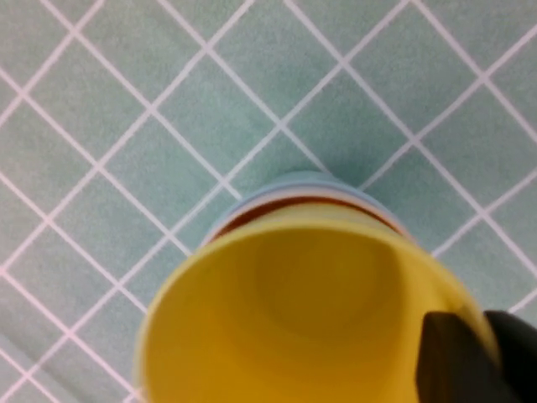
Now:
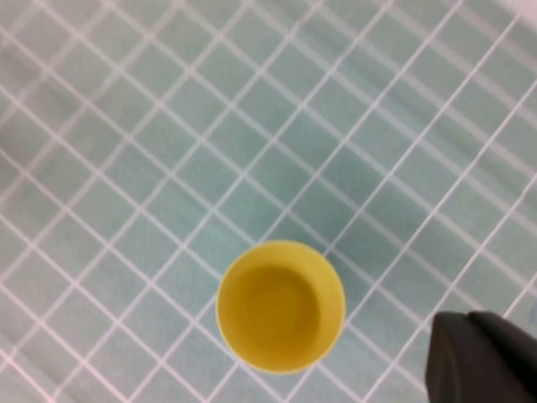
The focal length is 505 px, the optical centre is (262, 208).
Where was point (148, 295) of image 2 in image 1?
[96, 186]
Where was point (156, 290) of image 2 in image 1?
[108, 180]
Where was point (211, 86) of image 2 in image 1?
out of view
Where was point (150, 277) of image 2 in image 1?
[98, 159]
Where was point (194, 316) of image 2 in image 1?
[169, 226]
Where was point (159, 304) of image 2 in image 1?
[113, 202]
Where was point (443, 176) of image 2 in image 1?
out of view
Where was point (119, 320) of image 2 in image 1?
[53, 218]
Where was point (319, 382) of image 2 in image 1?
hidden
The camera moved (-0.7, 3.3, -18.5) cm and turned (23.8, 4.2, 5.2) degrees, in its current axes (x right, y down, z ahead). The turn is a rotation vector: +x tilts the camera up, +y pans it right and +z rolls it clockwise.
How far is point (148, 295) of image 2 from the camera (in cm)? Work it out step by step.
Match in image 1: (96, 186)
Lens distortion: small
Without the rotation = (96, 186) rotated by (-23.8, -4.2, -5.2) degrees = (47, 427)
Disparity in y = 427 − 295 = 132 px
Pixels from centre = 427 − 208 = 219 px
Depth = (focal length × move down − pixels from centre × move ahead) ÷ disparity = (505 × 3.3 − 219 × (-18.5)) ÷ 132 = (1666.5 − (-4051.5)) ÷ 132 = 5718 ÷ 132 = 43.3 cm
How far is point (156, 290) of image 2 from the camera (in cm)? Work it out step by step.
Match in image 1: (108, 180)
Lens distortion: small
Without the rotation = (108, 180) rotated by (-23.8, -4.2, -5.2) degrees = (61, 418)
Disparity in y = 418 − 290 = 128 px
Pixels from centre = 418 − 208 = 210 px
Depth = (focal length × move down − pixels from centre × move ahead) ÷ disparity = (505 × 3.3 − 210 × (-18.5)) ÷ 128 = (1666.5 − (-3885)) ÷ 128 = 5551.5 ÷ 128 = 43.4 cm
